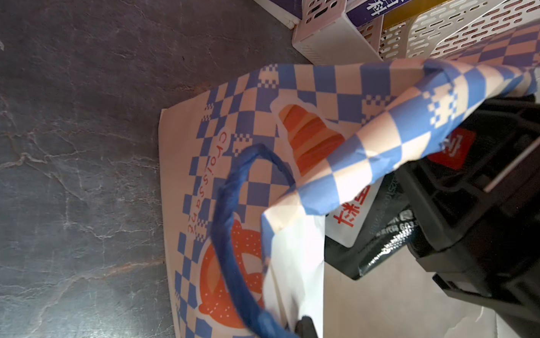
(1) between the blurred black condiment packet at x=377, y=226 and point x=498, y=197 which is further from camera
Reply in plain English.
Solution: My answer is the blurred black condiment packet at x=377, y=226.
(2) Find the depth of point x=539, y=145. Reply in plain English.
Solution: About 8.1 centimeters.
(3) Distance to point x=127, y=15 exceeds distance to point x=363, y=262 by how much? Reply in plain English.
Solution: Approximately 13.6 centimeters.
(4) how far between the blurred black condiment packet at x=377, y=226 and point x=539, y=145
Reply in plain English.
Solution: Approximately 6.3 centimeters.
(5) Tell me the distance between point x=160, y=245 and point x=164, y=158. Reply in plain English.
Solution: Best guess: 7.9 centimeters.
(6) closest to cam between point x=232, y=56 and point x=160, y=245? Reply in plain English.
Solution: Point x=160, y=245, I think.
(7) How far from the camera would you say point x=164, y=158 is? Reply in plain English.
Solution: Close to 24.5 centimeters.
